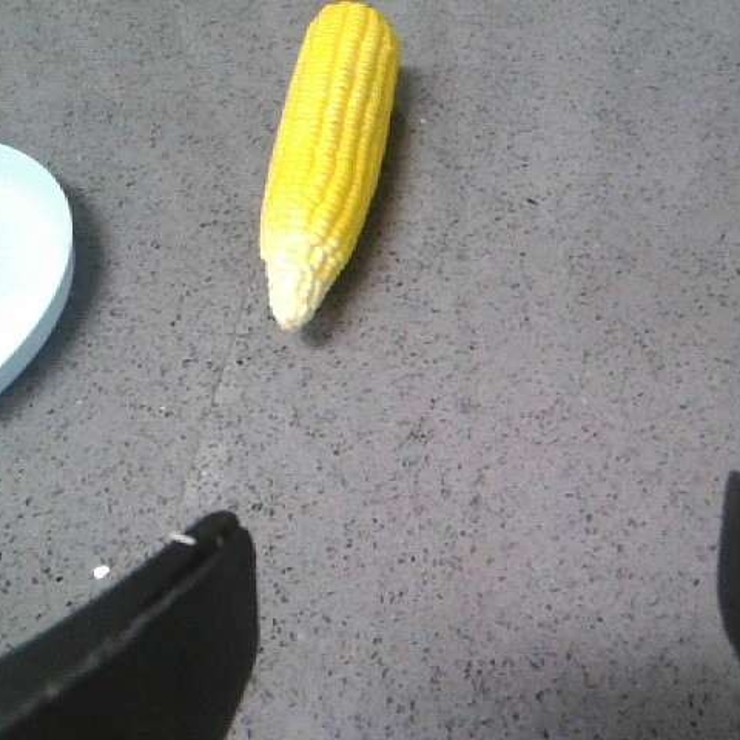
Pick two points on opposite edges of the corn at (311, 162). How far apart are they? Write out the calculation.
True size ≈ 4.5 cm
Endpoints: (273, 153), (377, 179)
Size in the image = sqrt((377 - 273)^2 + (179 - 153)^2) = 107 px
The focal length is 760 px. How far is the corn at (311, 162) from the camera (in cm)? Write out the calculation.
Depth = focal length * true size / size in the image = 760 * 4.5 / 107 = 32.0 cm
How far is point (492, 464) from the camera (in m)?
0.286
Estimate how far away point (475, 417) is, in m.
0.298
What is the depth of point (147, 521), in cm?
27.9
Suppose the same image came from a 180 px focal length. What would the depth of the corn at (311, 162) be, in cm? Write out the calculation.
Depth = focal length * true size / size in the image = 180 * 4.5 / 107 = 7.6 cm
